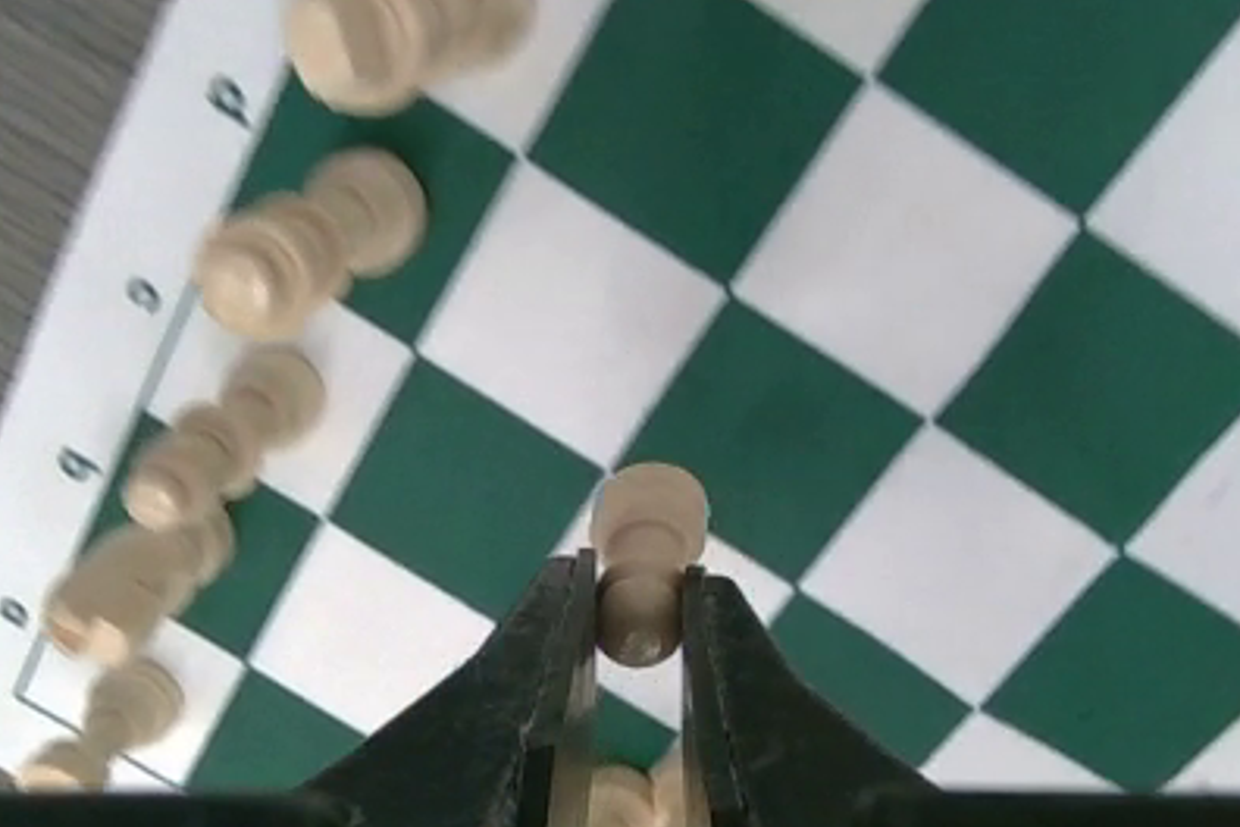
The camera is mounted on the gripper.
Question: Do you know how wide the tiny cream chess pawn at (283, 258) is? In mm, please.
Answer: 15 millimetres

